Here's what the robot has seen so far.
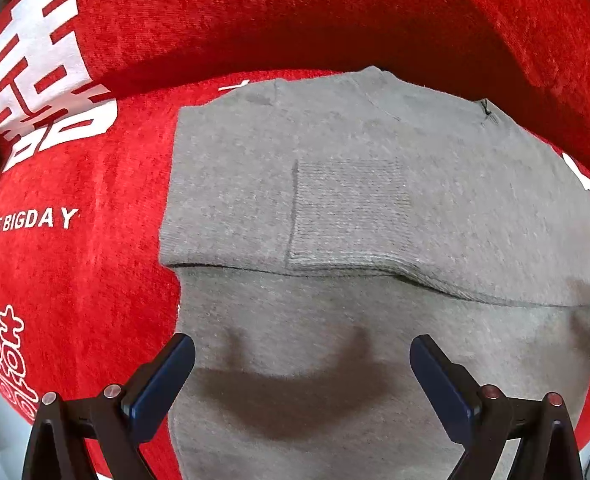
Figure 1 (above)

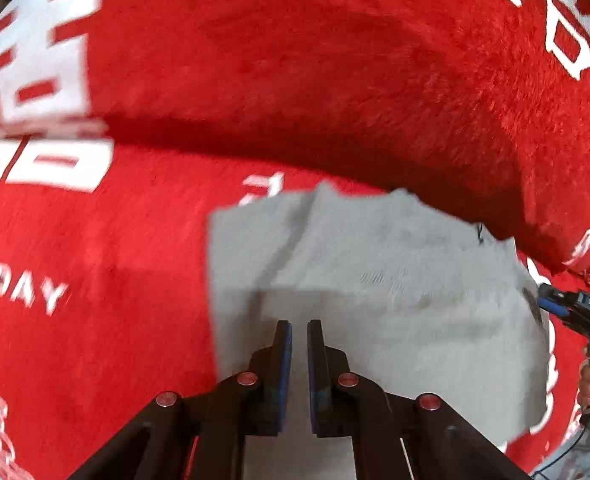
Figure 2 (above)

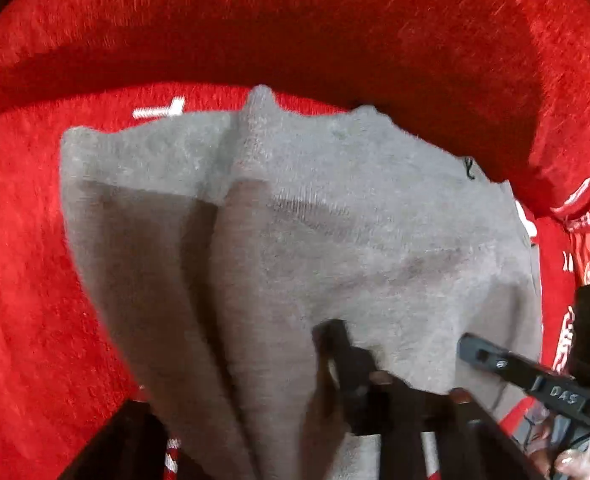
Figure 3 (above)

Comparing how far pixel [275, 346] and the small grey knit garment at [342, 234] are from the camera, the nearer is pixel [275, 346].
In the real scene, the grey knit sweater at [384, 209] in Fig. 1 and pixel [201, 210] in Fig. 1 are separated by 12 cm, point to point.
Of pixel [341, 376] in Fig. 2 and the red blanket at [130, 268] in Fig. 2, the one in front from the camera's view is pixel [341, 376] in Fig. 2.
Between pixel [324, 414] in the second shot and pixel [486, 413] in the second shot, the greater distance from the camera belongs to pixel [486, 413] in the second shot.
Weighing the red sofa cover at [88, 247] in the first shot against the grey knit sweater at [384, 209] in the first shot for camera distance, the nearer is the grey knit sweater.
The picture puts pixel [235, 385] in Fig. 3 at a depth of 11 cm.
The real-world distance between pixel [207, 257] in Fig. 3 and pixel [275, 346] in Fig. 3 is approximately 6 cm.
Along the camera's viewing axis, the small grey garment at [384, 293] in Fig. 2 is 17 cm out.
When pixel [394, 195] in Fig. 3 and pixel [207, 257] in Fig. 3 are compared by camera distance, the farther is pixel [394, 195] in Fig. 3.
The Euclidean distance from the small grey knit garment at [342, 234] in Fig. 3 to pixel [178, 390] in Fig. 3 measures 13 cm.
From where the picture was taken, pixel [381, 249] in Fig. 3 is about 18 cm away.
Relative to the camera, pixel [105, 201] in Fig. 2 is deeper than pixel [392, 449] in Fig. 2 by 15 cm.
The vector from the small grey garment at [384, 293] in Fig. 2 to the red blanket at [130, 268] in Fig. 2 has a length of 19 cm.
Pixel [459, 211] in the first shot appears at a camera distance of 16 cm.
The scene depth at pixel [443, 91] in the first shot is 23 cm.
